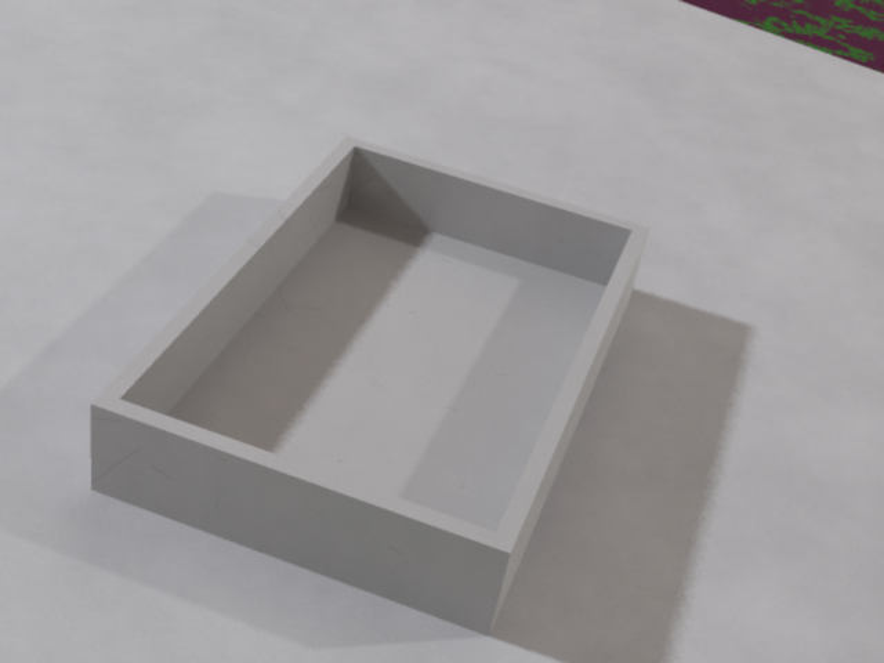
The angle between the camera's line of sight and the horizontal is 35 deg.
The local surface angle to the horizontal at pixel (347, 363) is 0 deg.
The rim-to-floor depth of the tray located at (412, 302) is 0.026 m.
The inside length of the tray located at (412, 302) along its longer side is 0.169 m.
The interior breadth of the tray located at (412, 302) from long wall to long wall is 0.107 m.
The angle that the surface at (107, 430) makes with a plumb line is 0 deg.
